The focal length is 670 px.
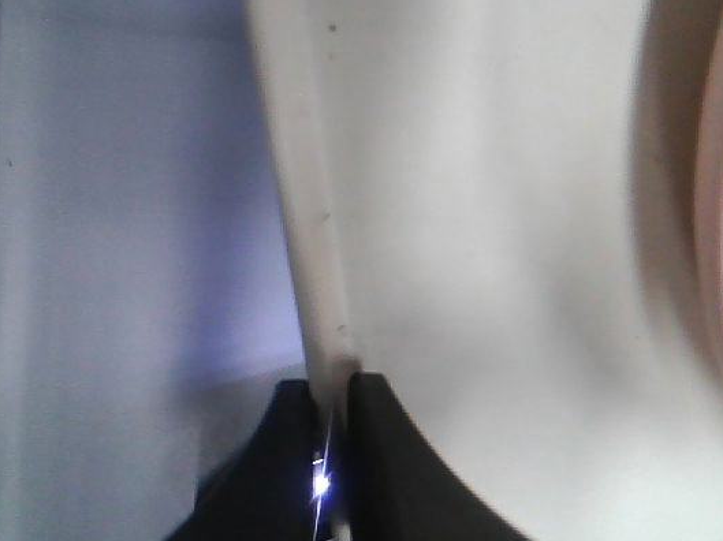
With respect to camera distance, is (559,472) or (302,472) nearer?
(302,472)

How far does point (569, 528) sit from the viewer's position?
15.8 cm

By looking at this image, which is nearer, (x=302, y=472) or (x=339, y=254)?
(x=302, y=472)

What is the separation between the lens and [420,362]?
0.133 metres

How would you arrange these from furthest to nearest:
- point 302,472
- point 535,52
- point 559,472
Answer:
point 559,472
point 535,52
point 302,472

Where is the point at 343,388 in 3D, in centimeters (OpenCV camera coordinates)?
(-0.3, 2.0, 11.4)

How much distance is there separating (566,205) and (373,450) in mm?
72

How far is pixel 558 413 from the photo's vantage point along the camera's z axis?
15.1cm

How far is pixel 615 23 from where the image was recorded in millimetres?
128

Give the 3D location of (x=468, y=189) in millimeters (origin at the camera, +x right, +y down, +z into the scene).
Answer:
(21, -16, 133)

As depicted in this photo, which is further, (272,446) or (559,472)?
(559,472)

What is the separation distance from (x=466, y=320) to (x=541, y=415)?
0.099 ft

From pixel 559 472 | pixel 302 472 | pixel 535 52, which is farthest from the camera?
pixel 559 472

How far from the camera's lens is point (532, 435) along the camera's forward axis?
0.150 metres

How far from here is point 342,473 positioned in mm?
110

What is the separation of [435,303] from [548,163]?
36mm

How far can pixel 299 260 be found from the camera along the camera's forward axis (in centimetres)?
12.9

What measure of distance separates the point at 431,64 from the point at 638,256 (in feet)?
0.195

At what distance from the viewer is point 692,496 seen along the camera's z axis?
169 mm

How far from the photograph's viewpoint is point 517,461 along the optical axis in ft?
0.486

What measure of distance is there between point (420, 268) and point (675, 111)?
0.192ft

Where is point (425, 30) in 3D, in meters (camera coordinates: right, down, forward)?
(0.012, -0.044, 0.124)
